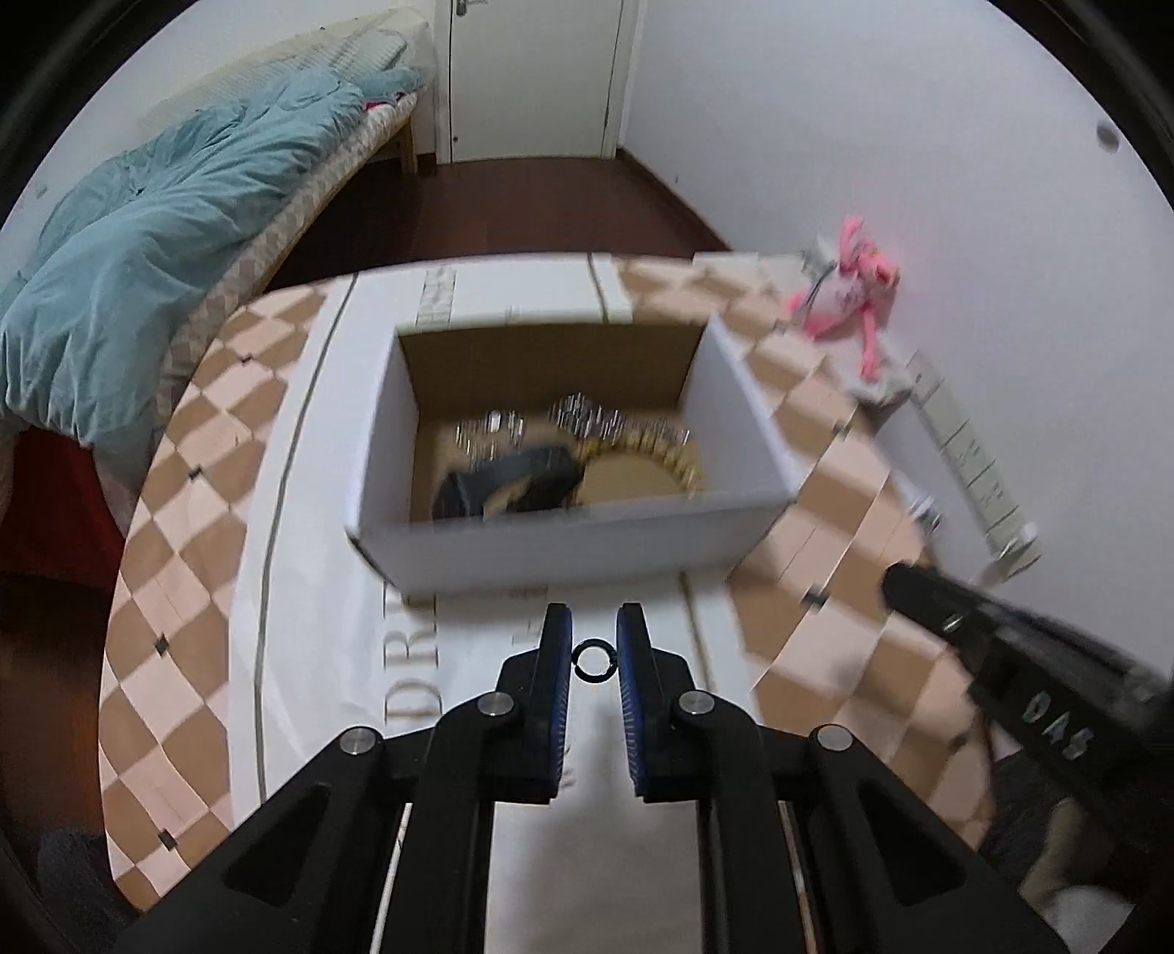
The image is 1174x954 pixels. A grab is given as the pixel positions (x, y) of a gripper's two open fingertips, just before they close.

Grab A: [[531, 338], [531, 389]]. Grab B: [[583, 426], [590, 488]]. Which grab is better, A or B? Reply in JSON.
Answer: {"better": "A", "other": "too_narrow"}

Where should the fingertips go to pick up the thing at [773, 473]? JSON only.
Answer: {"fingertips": [[591, 609], [614, 497]]}

